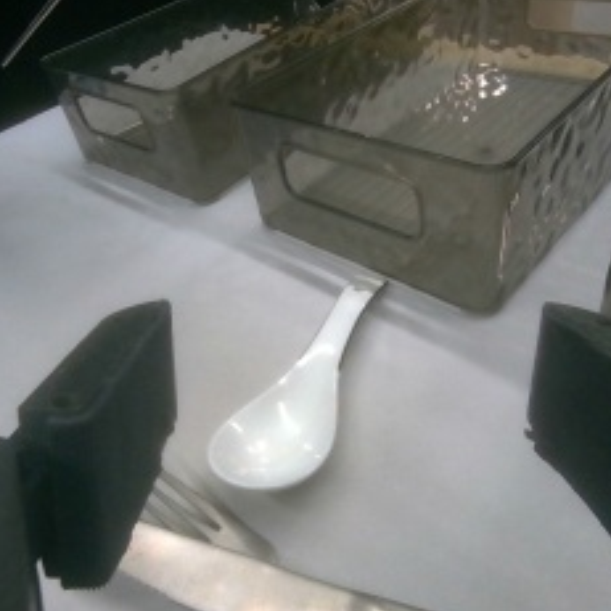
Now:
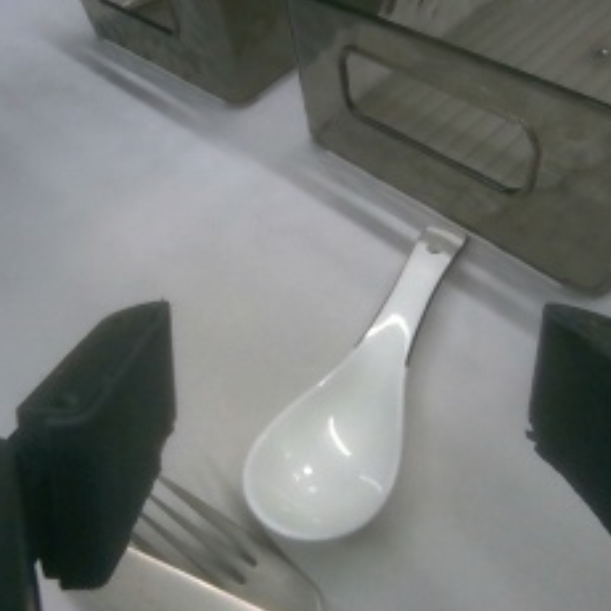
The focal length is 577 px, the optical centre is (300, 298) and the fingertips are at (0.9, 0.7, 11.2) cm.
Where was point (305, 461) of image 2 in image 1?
[258, 437]
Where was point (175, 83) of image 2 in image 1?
[152, 191]
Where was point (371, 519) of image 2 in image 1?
[311, 471]
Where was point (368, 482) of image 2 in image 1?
[310, 450]
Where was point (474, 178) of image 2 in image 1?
[382, 231]
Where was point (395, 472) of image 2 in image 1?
[331, 444]
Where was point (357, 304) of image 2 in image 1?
[299, 334]
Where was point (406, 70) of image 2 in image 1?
[327, 156]
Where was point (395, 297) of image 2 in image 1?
[328, 323]
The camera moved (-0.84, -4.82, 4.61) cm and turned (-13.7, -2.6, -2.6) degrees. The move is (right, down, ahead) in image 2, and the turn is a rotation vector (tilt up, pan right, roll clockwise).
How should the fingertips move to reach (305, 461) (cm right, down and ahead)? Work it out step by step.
In image 1: (258, 437)
Lens distortion: small
Without the rotation = (258, 437) rotated by (13.7, 2.6, 2.6) degrees = (282, 295)
Parallax in y = 295 - 461 = -166 px
Pixels from centre = 295 - 298 = -3 px
Depth = (focal length * move down - pixels from centre * move ahead) / parallax = (577 * (-4.82) - (-3) * 4.61) / (-166) = (-2781.14 - (-13.83)) / (-166) = -2767.31 / (-166) = 16.7 cm
Right of the camera = (x - centre x) * depth / focal length = (305 - 300) * 16.7 / 577 = 0.1 cm
Down from the camera = (y - centre y) * depth / focal length = (461 - 298) * 16.7 / 577 = 4.7 cm
From the fingertips = (right, down, depth) - fingertips = (0.1, 4.7, 16.7) - (0.9, 0.7, 11.2) = (-0.8, 4.0, 5.5) cm
If I closed now, would that point be between the fingertips? no
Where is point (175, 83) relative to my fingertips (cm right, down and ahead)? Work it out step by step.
In image 1: (152, 191)
Lens distortion: small
Without the rotation = (152, 191) rotated by (13.7, 2.6, 2.6) degrees = (178, 34)
Parallax in y = 34 - 83 = -49 px
Pixels from centre = 34 - 298 = -264 px
Depth = (focal length * move down - pixels from centre * move ahead) / parallax = (577 * (-4.82) - (-264) * 4.61) / (-49) = (-2781.14 - (-1217.04)) / (-49) = -1564.1 / (-49) = 31.9 cm
Right of the camera: about -6.9 cm
Down from the camera: about -12.0 cm
From the fingertips = (right, down, depth) - fingertips = (-6.9, -12.0, 31.9) - (0.9, 0.7, 11.2) = (-7.8, -12.7, 20.7) cm
If I closed now, would that point be between the fingertips? no
